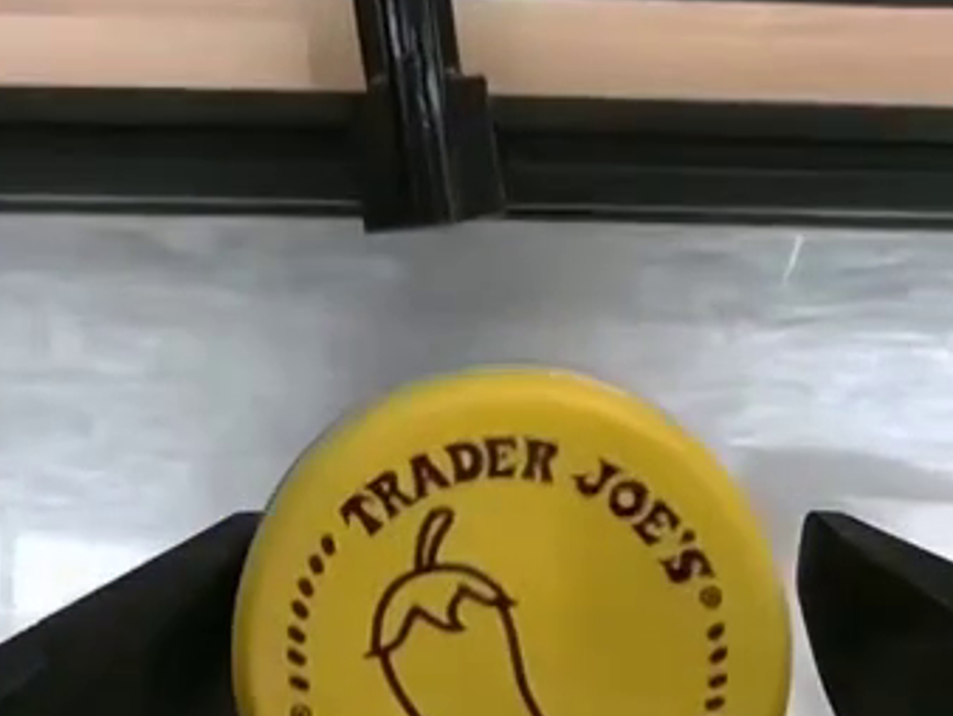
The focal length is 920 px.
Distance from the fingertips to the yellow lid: 0.035 metres.
